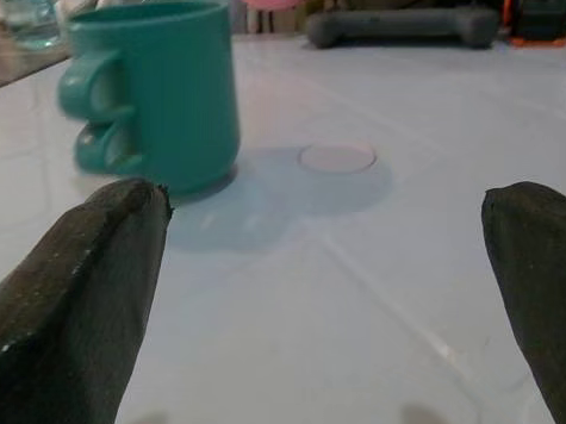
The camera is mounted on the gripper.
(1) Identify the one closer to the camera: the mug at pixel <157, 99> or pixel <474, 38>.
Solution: The mug at pixel <157, 99>
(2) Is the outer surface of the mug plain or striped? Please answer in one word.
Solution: Plain
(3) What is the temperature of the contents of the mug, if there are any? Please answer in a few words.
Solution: The photo cannot show that.
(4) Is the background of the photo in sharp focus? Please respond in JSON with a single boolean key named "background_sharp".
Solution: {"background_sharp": false}
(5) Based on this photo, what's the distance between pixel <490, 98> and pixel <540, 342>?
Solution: 0.314 metres
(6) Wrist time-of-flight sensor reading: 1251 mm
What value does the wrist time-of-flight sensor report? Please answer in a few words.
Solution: It reports 1251 mm.
